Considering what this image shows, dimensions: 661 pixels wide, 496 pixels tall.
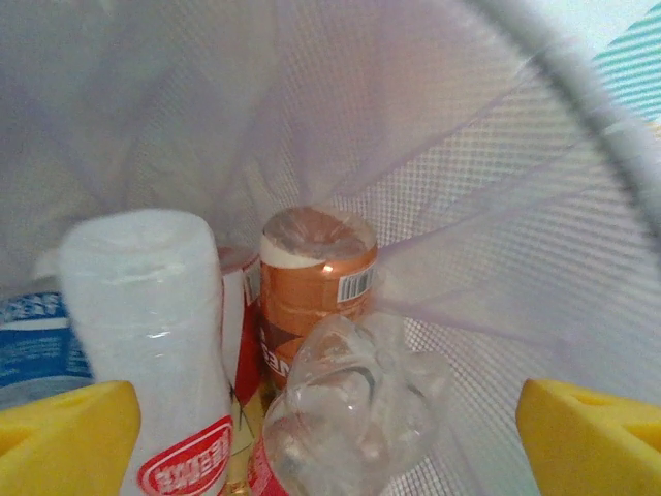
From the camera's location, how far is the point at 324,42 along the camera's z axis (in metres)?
0.14

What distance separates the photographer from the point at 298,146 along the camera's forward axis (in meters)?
0.21

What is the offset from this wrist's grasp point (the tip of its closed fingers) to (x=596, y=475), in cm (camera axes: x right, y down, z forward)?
(4.5, 0.3, -2.5)

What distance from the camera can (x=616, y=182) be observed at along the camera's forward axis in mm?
109

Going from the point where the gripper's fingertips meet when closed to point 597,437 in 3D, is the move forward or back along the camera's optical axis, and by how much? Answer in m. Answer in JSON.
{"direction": "back", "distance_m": 0.025}

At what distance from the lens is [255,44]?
16.2 cm

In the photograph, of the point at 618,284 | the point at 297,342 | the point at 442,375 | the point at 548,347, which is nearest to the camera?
the point at 618,284

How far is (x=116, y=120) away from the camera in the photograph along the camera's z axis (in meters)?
0.20

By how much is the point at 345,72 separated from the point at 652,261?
0.11 metres

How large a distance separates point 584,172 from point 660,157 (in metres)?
0.02

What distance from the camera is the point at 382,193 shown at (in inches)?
7.34

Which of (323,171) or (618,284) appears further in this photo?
(323,171)

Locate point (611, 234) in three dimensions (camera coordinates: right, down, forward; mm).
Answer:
(78, -4, 109)

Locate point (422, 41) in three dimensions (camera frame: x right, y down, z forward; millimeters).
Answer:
(31, -65, 126)

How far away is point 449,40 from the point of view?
12.2 centimetres

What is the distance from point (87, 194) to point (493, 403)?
0.795 feet

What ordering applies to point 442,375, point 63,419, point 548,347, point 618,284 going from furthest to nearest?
point 442,375 > point 548,347 > point 618,284 > point 63,419

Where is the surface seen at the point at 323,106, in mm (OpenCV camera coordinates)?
(0, -61, 175)

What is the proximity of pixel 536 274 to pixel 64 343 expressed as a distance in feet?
0.66

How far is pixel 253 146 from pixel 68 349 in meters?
0.14

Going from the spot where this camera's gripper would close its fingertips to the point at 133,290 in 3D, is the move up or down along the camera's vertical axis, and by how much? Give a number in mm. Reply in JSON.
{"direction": "up", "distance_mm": 22}

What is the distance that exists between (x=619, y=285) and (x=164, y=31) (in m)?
0.18

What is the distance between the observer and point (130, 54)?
16.4 centimetres

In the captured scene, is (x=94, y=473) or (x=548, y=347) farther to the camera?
(x=548, y=347)

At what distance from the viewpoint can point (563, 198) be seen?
119 millimetres

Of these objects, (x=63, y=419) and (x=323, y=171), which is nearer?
(x=63, y=419)

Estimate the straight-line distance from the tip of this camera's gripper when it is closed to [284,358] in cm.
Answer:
11.7
